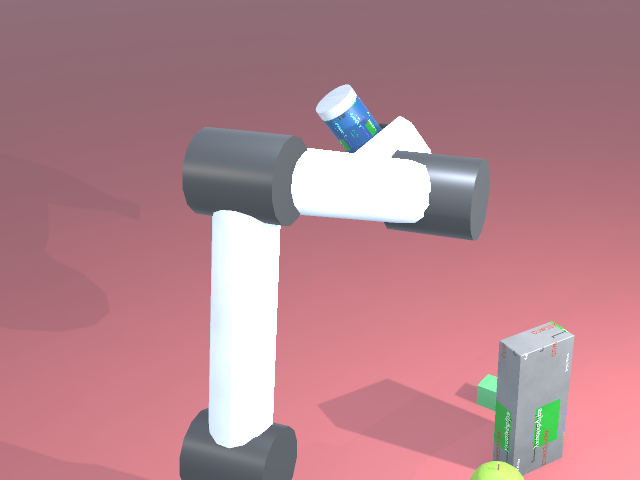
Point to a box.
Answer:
(532, 397)

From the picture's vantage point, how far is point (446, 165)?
99.2 cm

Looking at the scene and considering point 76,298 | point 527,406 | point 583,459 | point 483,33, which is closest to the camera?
point 527,406

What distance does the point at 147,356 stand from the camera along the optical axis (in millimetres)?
1413

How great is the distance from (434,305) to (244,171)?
28.06 inches

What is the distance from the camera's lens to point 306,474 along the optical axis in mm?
1144

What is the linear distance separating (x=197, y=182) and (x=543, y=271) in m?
0.893

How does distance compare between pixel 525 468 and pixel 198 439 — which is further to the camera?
pixel 525 468

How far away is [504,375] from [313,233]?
78.4 cm

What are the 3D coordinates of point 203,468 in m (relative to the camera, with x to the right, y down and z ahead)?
(-0.134, 0.262, 0.981)

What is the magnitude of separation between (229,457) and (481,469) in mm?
314

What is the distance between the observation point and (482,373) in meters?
1.327

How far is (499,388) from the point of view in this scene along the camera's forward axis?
1.086 m

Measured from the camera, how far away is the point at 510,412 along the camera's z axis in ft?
3.536

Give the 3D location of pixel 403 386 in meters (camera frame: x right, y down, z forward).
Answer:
(0.128, 0.224, 1.307)

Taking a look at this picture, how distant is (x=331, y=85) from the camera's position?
2.736m

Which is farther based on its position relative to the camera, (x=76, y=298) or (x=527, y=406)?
(x=76, y=298)

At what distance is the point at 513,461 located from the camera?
1101 millimetres
